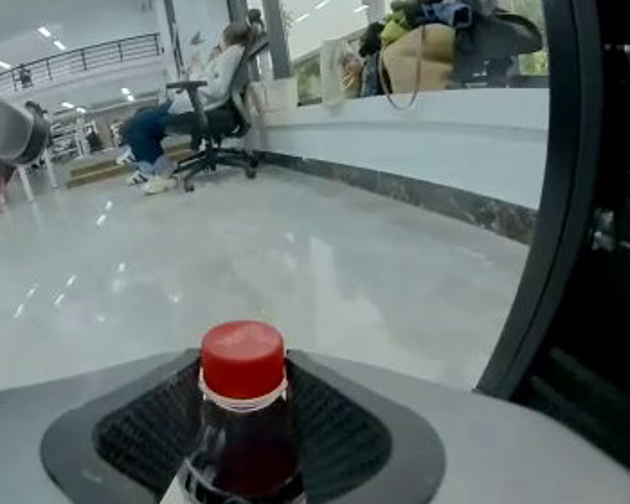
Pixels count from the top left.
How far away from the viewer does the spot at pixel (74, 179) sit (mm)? Close to 2231 millimetres.
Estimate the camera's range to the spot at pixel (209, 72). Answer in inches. It's 51.9 inches away.
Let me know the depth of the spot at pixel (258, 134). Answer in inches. About 77.7 inches from the camera.
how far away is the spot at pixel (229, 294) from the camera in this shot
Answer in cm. Maybe 56.6 centimetres.
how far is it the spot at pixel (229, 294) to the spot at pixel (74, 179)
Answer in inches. 123.9 inches or so.
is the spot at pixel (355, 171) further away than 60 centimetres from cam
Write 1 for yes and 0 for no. 1
